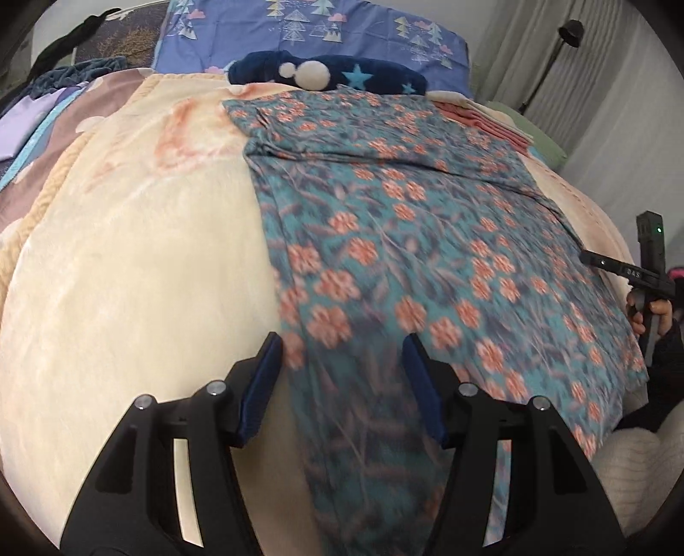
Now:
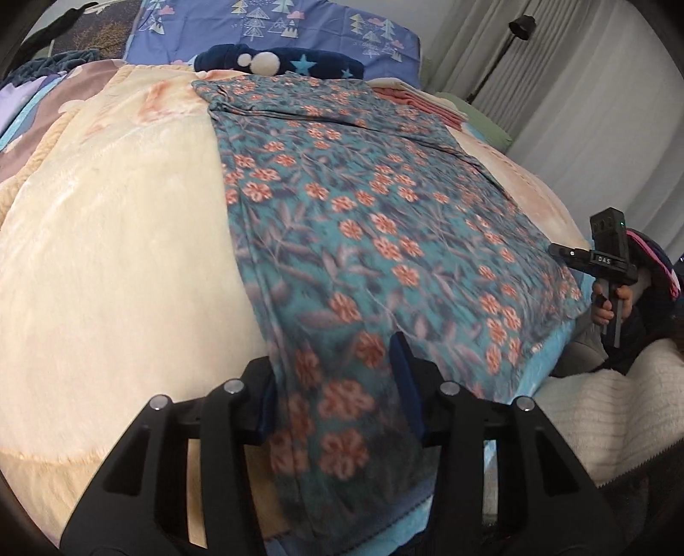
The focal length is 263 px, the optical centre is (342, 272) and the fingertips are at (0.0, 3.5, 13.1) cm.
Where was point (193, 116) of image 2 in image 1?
[224, 161]
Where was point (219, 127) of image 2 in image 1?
[262, 188]
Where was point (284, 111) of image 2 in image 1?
[349, 153]
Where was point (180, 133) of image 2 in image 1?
[206, 196]
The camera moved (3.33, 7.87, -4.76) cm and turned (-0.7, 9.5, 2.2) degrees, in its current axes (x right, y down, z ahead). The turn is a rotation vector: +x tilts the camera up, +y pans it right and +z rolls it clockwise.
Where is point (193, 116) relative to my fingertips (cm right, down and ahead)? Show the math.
Match in image 1: (224, 161)
Lens distortion: too large to triangulate
Depth ≈ 20.7 cm
Right of the camera ≈ -15.7 cm
Down from the camera ≈ -16.4 cm
From the fingertips = (right, down, depth) - fingertips = (-15.7, -16.4, 20.7) - (0.0, 3.5, 13.1) = (-15.7, -19.9, 7.6) cm
Between the fingers? no
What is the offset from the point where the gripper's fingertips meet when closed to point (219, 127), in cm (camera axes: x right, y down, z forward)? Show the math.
Match in image 1: (262, 188)
Lens distortion: too large to triangulate
Depth ≈ 19.7 cm
Right of the camera ≈ -11.4 cm
Down from the camera ≈ -13.4 cm
From the fingertips = (right, down, depth) - fingertips = (-11.4, -13.4, 19.7) - (0.0, 3.5, 13.1) = (-11.4, -16.9, 6.6) cm
Between the fingers? no
